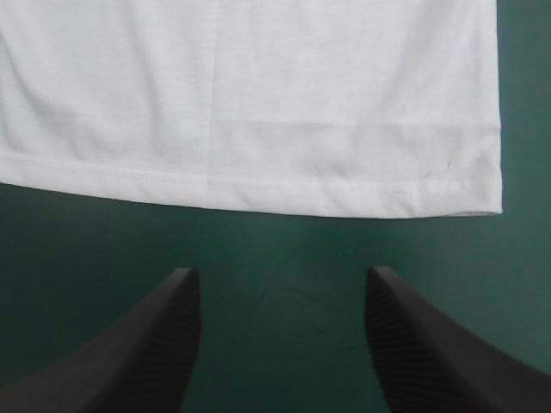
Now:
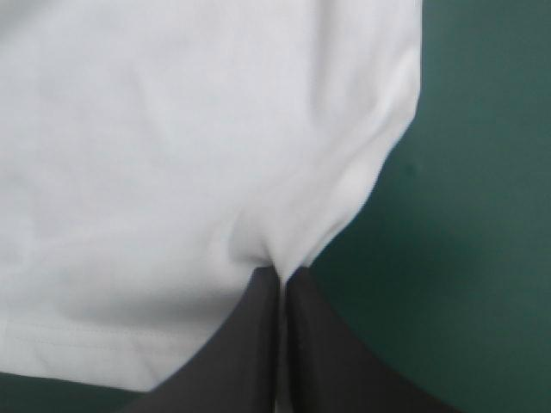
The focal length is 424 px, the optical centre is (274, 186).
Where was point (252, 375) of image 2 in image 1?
on the gripper
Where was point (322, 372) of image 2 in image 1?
on the gripper
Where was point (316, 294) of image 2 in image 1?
on the gripper
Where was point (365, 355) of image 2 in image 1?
on the gripper
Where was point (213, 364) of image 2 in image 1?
on the gripper
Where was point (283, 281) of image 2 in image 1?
on the gripper
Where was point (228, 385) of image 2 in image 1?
on the gripper
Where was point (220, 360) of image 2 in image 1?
on the gripper
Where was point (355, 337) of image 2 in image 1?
on the gripper
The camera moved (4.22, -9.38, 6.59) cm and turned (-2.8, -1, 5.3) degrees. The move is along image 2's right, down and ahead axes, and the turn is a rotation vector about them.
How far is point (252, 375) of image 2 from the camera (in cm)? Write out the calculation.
Same point in image 1: it moves with the camera, so can't triangulate
Depth ≈ 7.0 cm
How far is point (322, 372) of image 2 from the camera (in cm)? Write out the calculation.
Same point in image 1: it moves with the camera, so can't triangulate
Depth ≈ 7.0 cm
